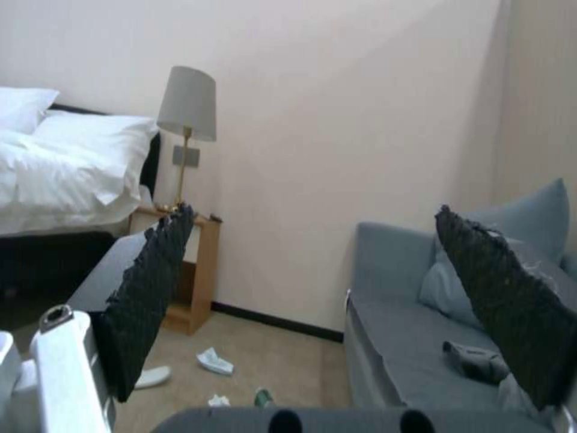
depth to the surface at column 195, row 84 ... 5.0 feet
depth reading for the surface at column 497, row 68 ... 5.7 feet
true distance the surface at column 311, row 156 to the surface at column 281, row 375 ... 3.3 feet
depth at the surface at column 14, row 257 ... 3.3 feet
the surface at column 281, row 375 z-depth ... 4.2 feet
range to the surface at column 562, row 156 ... 4.1 feet
the surface at column 195, row 84–the surface at column 562, row 156 distance ... 5.7 feet
